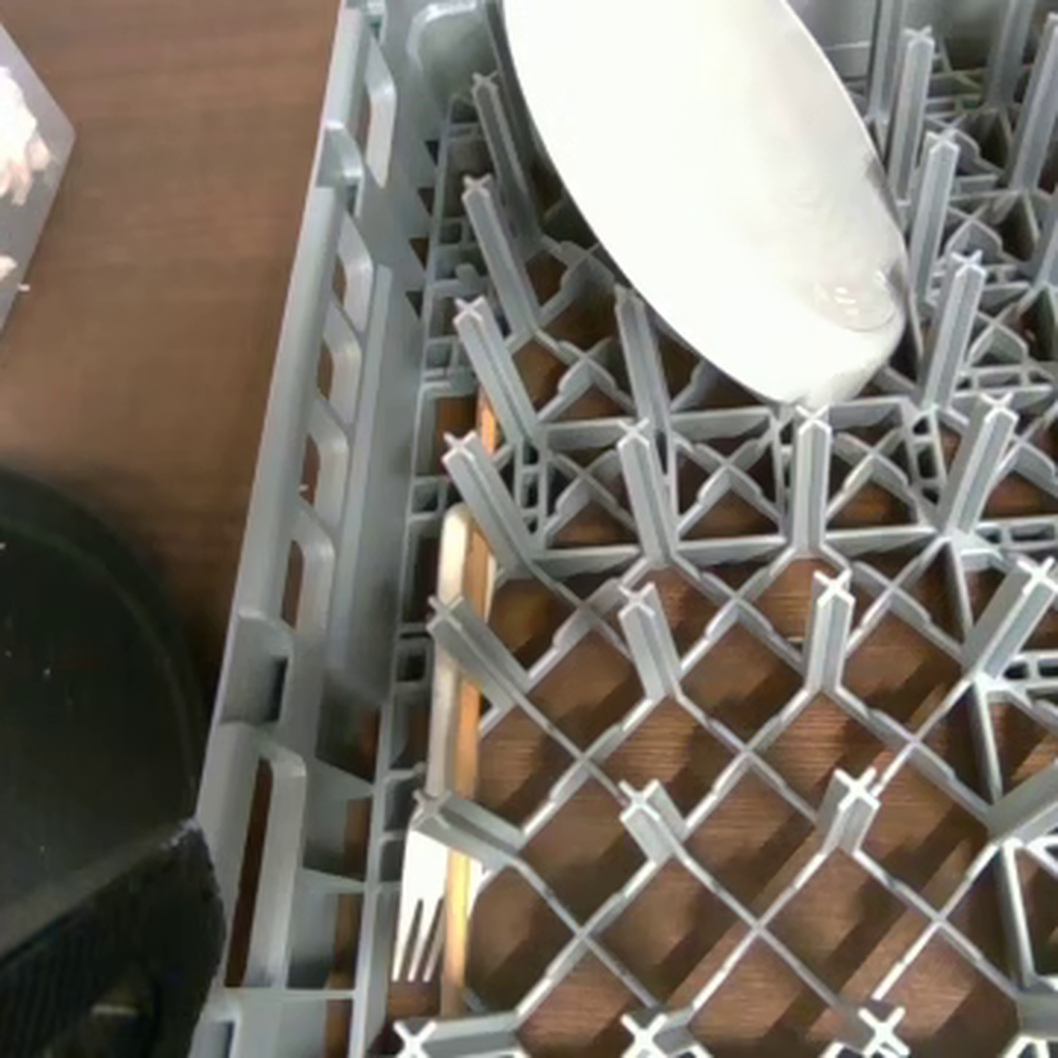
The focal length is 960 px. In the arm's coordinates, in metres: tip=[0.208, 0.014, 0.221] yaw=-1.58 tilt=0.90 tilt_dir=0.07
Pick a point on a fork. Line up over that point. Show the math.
Fork: pixel (424, 871)
Where the gripper would land: (734, 966)
Offset right in the picture ≈ -0.100 m
Offset up in the picture ≈ 0.028 m
Picture right, in the arm's axes = (cos(yaw), sin(yaw)) = (cos(-1.58), sin(-1.58)) = (-0.009, -1.000)
Picture up, in the arm's axes = (-sin(yaw), cos(yaw)) = (1.000, -0.009)
Move = offset right × picture right + offset up × picture up = -0.100 × (-0.009, -1.000) + 0.028 × (1.000, -0.009) = (0.029, 0.100) m
Target = tip + move = (0.208, 0.014) + (0.029, 0.100) = (0.237, 0.114) m
Length of the move = √(0.029² + 0.100²) = 0.104 m
Already lined up (within 0.02 m)? 0.104 ≥ 0.02, so no
